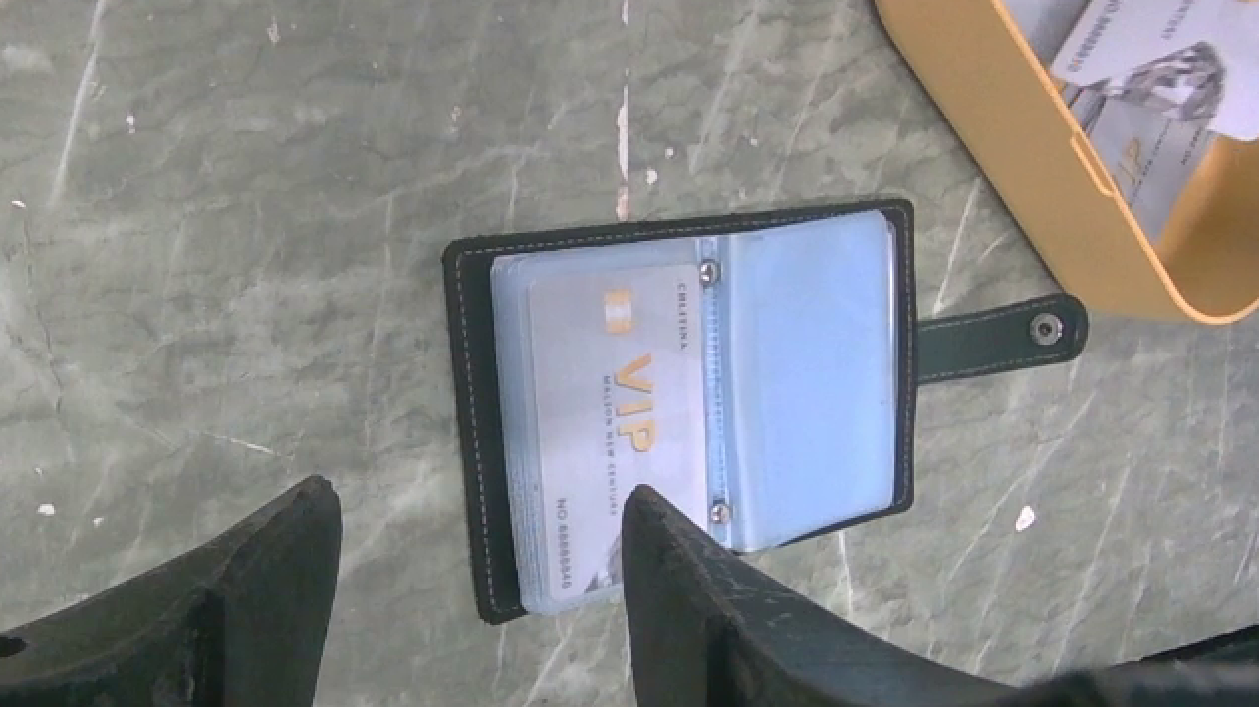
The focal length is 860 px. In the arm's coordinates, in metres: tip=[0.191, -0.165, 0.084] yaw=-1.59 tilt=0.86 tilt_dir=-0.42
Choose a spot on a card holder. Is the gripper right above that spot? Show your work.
Card holder: at (730, 313)
Spot straight below the gripper: (365, 427)
Gap right in the image ≈ 0.100 m
Gap up in the image ≈ 0.030 m
Image right, in the arm's axes = (cos(yaw), sin(yaw)) = (cos(-1.59), sin(-1.59)) = (-0.019, -1.000)
Image up, in the arm's axes = (-sin(yaw), cos(yaw)) = (1.000, -0.019)
Move = gap right * image right + gap up * image up = 0.100 * (-0.019, -1.000) + 0.030 * (1.000, -0.019) = (0.028, -0.101) m
Goal = tip + move = (0.191, -0.165) + (0.028, -0.101) = (0.219, -0.266) m
Length of the move = sqrt(0.028^2 + (-0.101)^2) = 0.105 m
Lined up (within 0.02 m)? 0.105 >= 0.02, so no
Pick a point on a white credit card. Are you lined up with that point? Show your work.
White credit card: at (618, 319)
Spot straight below the gripper: (365, 427)
Gap right in the image ≈ 0.064 m
Gap up in the image ≈ 0.028 m
Image right, in the arm's axes = (cos(yaw), sin(yaw)) = (cos(-1.59), sin(-1.59)) = (-0.019, -1.000)
Image up, in the arm's axes = (-sin(yaw), cos(yaw)) = (1.000, -0.019)
Move = gap right * image right + gap up * image up = 0.064 * (-0.019, -1.000) + 0.028 * (1.000, -0.019) = (0.027, -0.065) m
Goal = tip + move = (0.191, -0.165) + (0.027, -0.065) = (0.218, -0.230) m
Length of the move = sqrt(0.027^2 + (-0.065)^2) = 0.070 m
Lined up (within 0.02 m)? 0.070 >= 0.02, so no
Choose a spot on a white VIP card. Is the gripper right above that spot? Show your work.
White VIP card: at (1182, 44)
Spot straight below the gripper: (365, 427)
Gap right in the image ≈ 0.210 m
Gap up in the image ≈ 0.105 m
Image right, in the arm's axes = (cos(yaw), sin(yaw)) = (cos(-1.59), sin(-1.59)) = (-0.019, -1.000)
Image up, in the arm's axes = (-sin(yaw), cos(yaw)) = (1.000, -0.019)
Move = gap right * image right + gap up * image up = 0.210 * (-0.019, -1.000) + 0.105 * (1.000, -0.019) = (0.101, -0.212) m
Goal = tip + move = (0.191, -0.165) + (0.101, -0.212) = (0.292, -0.377) m
Length of the move = sqrt(0.101^2 + (-0.212)^2) = 0.235 m
Lined up (within 0.02 m)? 0.235 >= 0.02, so no
